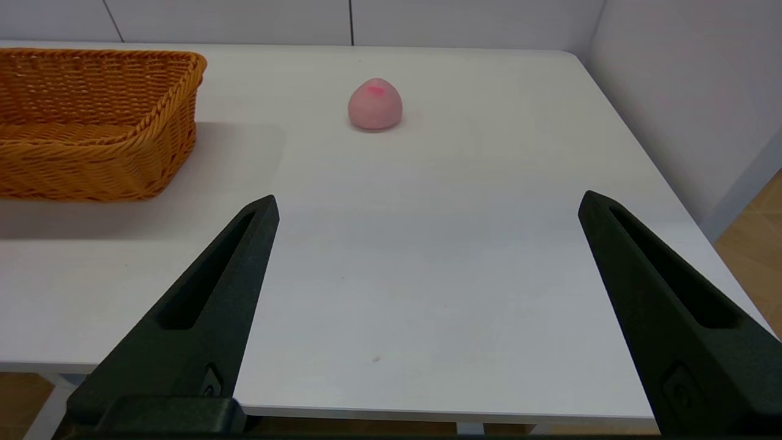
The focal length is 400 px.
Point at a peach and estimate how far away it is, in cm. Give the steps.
Position in the image: (376, 104)
Edges: (348, 104), (401, 104)
Apparent size = 401 - 348 = 53 px
True size: about 6.3 cm
Distance = focal length * true size / apparent size = 400 * 6.3 / 53 = 47.5 cm
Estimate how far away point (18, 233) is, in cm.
35.5
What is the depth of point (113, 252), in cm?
33.8
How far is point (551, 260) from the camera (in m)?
0.330
